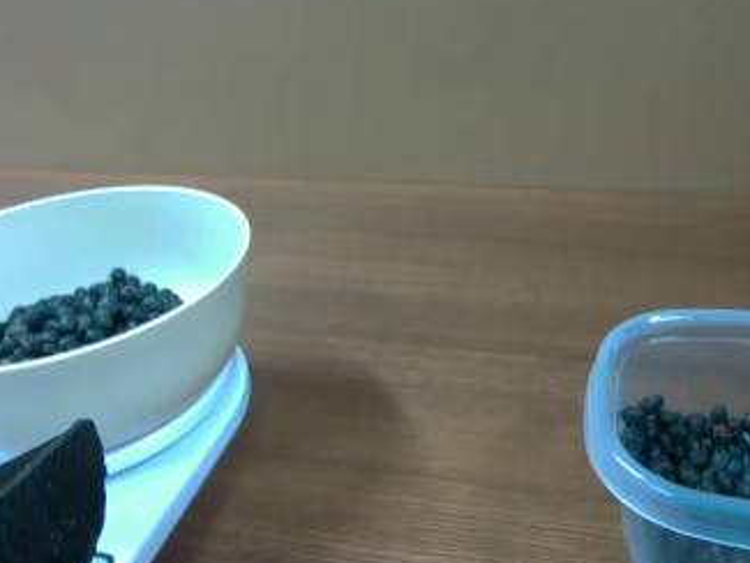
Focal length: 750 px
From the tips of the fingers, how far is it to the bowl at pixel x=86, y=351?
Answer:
22.5 cm
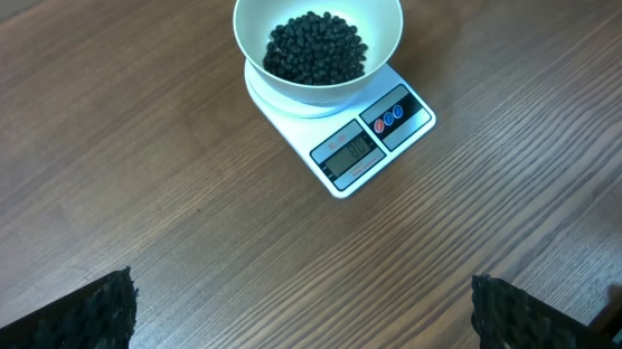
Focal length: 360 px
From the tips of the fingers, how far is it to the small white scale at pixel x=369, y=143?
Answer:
31.5 cm
